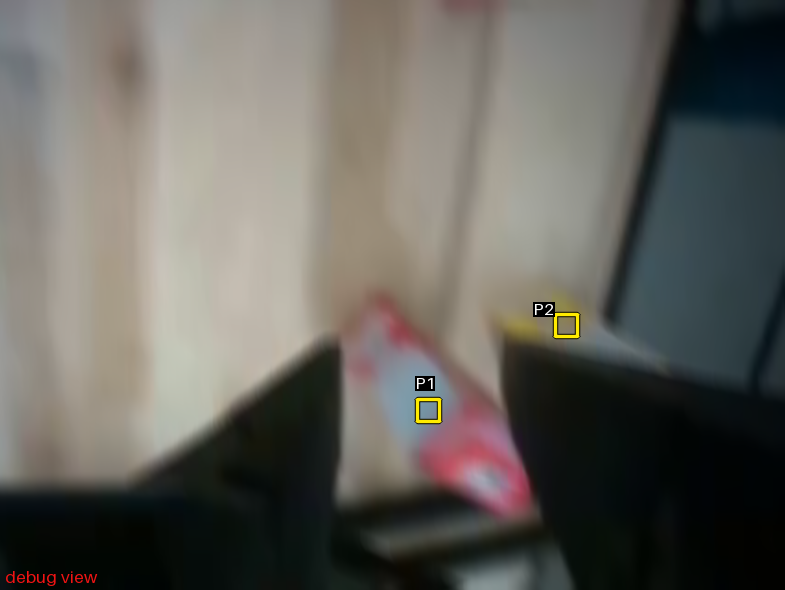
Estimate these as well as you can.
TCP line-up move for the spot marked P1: 2 cm right, 11 cm down
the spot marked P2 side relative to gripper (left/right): right
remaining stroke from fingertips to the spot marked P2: 27 cm
